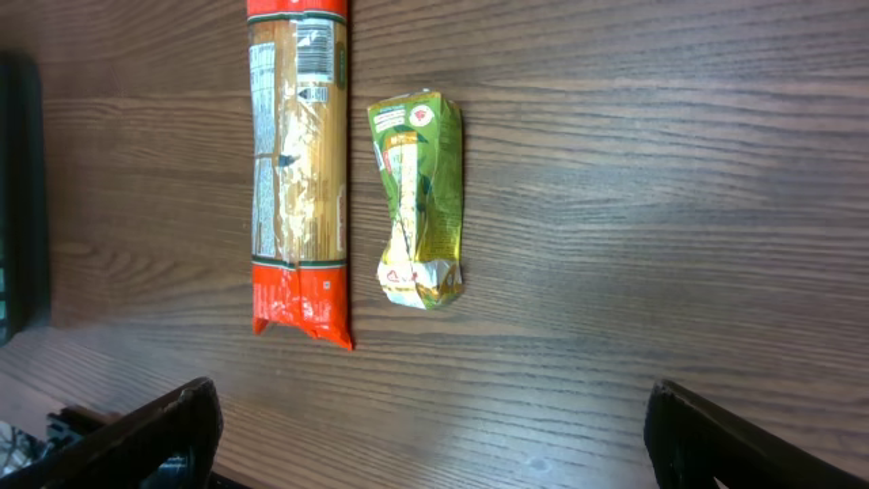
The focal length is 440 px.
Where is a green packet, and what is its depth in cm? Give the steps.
Pixel: (414, 120)
Edges: (413, 95), (426, 309)
Apparent span = √((426 - 413)² + (309 - 95)²) = 214 px
True span ≈ 13.8 cm
Distance = focal length · true span / apparent span = 440 · 13.8 / 214 = 28.4 cm
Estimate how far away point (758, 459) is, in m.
0.06
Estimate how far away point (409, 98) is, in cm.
28.1
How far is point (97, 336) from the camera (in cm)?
49.8
